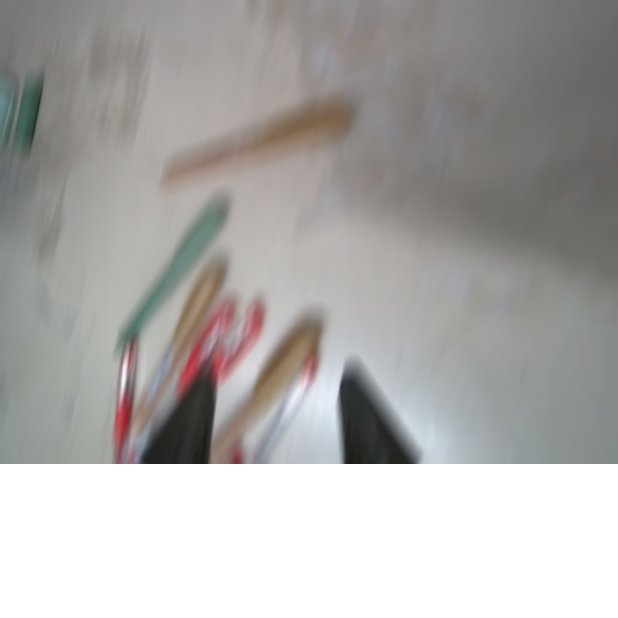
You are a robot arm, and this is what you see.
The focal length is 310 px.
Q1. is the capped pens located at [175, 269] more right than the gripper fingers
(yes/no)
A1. no

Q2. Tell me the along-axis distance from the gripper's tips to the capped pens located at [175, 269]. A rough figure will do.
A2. roughly 5 inches

